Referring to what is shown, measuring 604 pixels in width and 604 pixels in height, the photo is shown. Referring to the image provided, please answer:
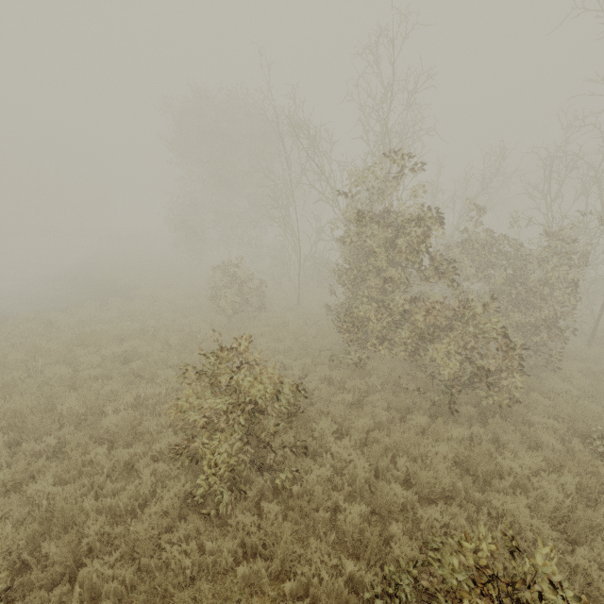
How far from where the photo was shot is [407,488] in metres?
5.87

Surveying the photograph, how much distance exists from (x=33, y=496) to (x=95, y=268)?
2295 centimetres

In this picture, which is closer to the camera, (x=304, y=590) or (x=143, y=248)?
(x=304, y=590)

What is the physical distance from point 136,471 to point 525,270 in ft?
45.3

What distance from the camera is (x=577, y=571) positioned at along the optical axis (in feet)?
14.3

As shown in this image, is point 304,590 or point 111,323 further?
point 111,323

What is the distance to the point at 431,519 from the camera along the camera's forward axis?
480 centimetres

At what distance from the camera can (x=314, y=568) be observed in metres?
4.05

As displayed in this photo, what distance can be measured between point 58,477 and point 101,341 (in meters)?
6.02

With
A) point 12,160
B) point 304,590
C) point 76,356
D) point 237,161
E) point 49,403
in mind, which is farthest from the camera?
point 12,160

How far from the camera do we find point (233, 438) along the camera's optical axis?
4992 mm

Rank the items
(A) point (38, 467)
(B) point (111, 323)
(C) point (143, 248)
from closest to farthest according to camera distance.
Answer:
(A) point (38, 467) → (B) point (111, 323) → (C) point (143, 248)

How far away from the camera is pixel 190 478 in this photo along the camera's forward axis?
17.5 feet

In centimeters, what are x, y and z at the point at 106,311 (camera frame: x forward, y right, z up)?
(1407, -912, -46)

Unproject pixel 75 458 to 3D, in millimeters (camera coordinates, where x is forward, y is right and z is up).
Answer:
(5430, -4081, -2808)

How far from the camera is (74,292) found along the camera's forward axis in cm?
1819

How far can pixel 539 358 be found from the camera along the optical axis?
1064cm

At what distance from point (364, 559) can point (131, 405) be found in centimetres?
635

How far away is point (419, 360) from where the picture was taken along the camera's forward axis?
8734 mm

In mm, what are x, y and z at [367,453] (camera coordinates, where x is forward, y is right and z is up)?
(6402, 1391, -3211)

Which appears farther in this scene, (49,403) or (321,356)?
(321,356)
